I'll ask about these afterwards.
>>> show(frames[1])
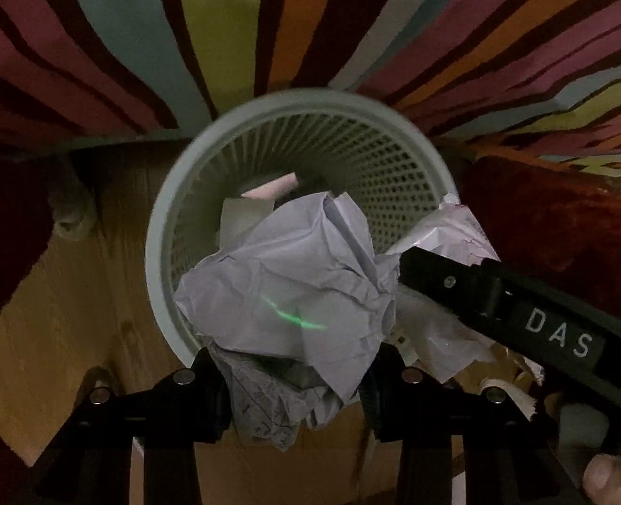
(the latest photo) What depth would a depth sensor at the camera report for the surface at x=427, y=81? Estimated at 15.1 centimetres.
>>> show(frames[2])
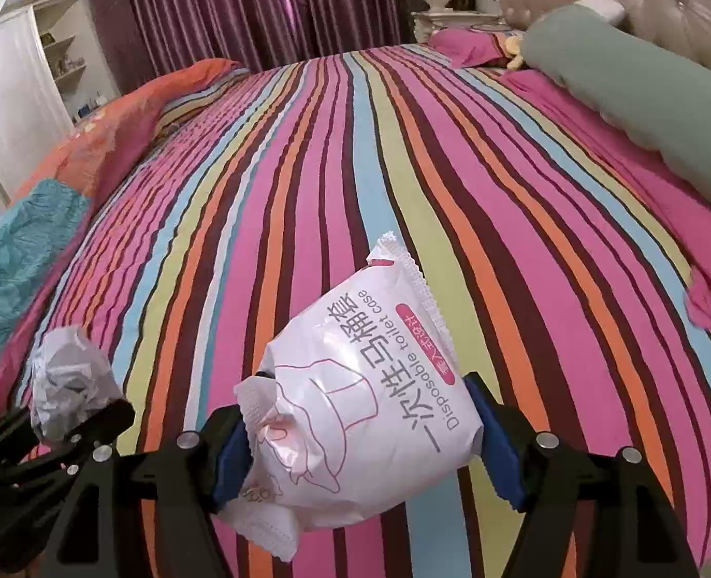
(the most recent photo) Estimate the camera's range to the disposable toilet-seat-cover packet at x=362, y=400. It's 8.4 centimetres away.
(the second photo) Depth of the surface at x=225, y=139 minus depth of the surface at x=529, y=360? Roughly 36.9 centimetres.
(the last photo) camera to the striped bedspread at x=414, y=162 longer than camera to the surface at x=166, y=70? no
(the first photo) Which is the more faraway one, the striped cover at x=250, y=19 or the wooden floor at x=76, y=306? The farther one is the wooden floor.
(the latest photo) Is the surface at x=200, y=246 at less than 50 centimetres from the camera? yes
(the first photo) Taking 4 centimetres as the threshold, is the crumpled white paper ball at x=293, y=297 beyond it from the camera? yes
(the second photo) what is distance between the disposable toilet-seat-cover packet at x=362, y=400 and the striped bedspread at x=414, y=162 roughly 34.2 centimetres
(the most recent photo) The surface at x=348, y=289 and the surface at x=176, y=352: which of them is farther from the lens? It's the surface at x=176, y=352.
